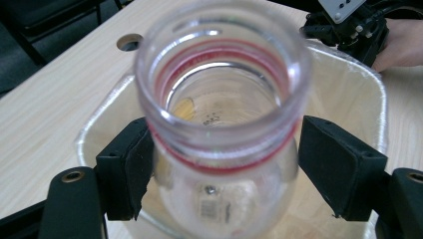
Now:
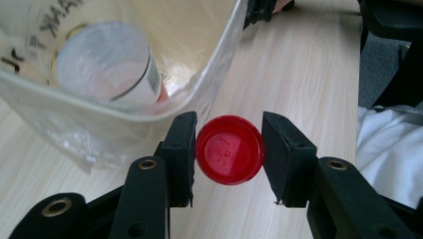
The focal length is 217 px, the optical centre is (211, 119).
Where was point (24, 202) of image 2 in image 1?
out of view
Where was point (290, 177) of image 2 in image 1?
on the gripper
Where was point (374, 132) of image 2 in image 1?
out of view
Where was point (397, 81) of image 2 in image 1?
out of view
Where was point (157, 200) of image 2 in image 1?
on the gripper
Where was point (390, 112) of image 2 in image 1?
out of view
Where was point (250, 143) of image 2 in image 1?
moved
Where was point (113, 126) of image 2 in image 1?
out of view
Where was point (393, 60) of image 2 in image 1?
out of view
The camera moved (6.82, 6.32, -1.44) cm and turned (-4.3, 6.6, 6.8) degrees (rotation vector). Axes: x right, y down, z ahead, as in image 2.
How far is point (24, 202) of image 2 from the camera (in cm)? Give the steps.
In image 1: out of view, so can't triangulate
Depth ≈ 22.1 cm
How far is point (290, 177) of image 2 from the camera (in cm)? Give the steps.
In image 1: it moves with the camera, so can't triangulate
Depth ≈ 7.7 cm
